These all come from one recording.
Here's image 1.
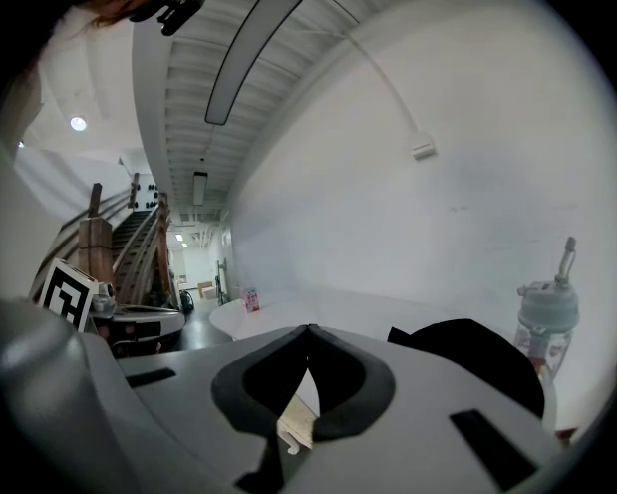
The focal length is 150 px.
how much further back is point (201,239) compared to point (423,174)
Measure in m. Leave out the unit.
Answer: 3.502
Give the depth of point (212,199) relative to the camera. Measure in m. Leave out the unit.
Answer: 2.928
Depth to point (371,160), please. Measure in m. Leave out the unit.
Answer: 0.601
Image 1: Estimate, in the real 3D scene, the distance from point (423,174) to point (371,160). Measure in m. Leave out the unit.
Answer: 0.238
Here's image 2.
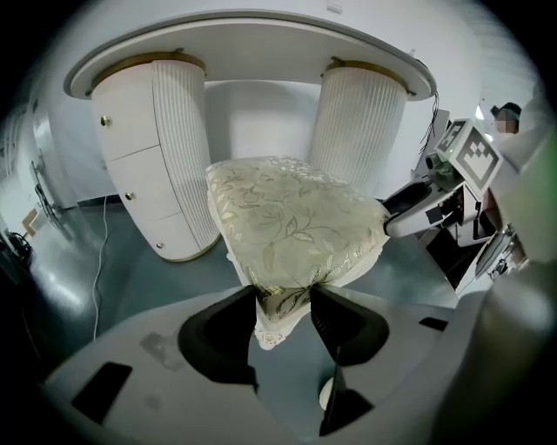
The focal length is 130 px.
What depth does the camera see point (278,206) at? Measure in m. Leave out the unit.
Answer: 0.131
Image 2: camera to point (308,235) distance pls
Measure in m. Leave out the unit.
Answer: 0.114
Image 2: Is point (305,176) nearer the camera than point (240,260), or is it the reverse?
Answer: point (240,260)
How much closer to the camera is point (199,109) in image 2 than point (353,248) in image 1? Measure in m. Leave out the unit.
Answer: 0.416
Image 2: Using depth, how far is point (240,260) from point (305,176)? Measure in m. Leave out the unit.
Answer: 0.141
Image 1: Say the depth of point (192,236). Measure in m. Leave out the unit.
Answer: 3.829
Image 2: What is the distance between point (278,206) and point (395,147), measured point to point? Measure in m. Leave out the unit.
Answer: 1.163
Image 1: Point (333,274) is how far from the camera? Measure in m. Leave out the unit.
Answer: 0.825
